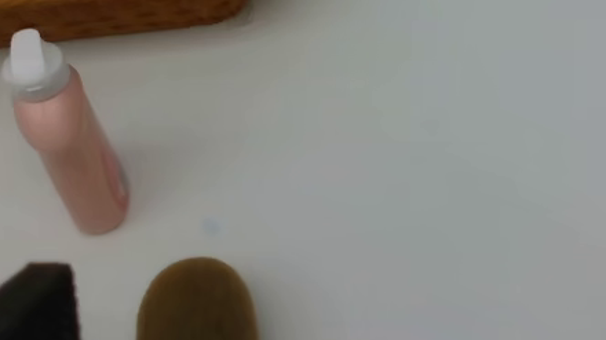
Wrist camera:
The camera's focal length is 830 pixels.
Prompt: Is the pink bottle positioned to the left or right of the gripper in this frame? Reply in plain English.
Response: To reach the pink bottle, the hand has to go left.

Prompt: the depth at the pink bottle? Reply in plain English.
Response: The pink bottle sits 37.6 cm from the camera.

